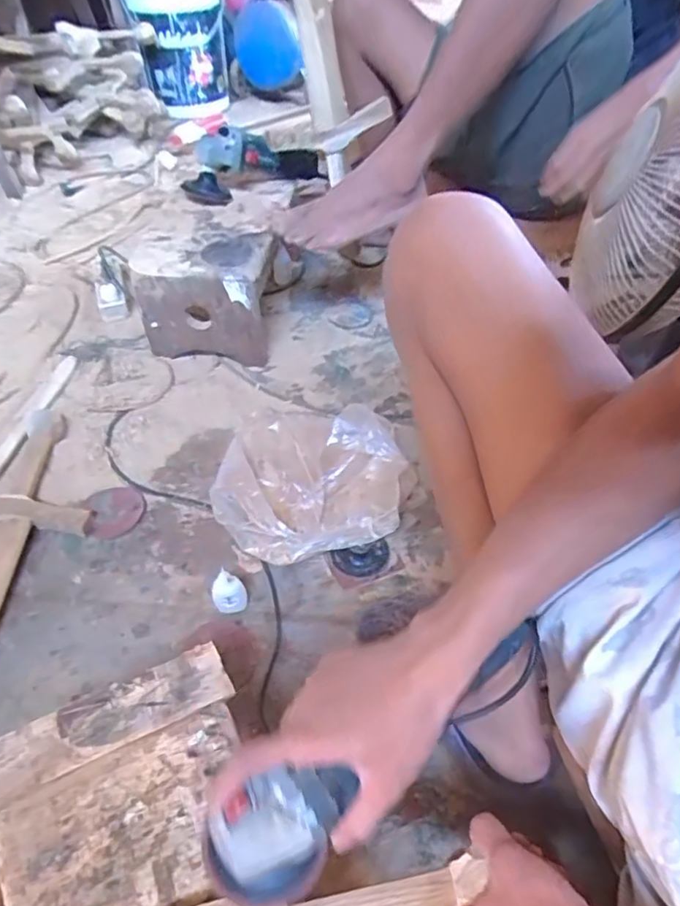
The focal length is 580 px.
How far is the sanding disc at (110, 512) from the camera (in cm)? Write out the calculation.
Endpoints: (82, 506), (146, 507)
Physical size ≈ 9.9 cm
Apparent size = sqrt((146 - 82)^2 + (507 - 506)^2) = 64 px
Depth = focal length * physical size / apparent size = 580 * 9.9 / 64 = 89.7 cm
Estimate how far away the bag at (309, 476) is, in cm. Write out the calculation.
Endpoints: (210, 490), (404, 490)
Physical size ≈ 28.5 cm
Apparent size = 404 - 210 = 194 px
Depth = focal length * physical size / apparent size = 580 * 28.5 / 194 = 85.2 cm
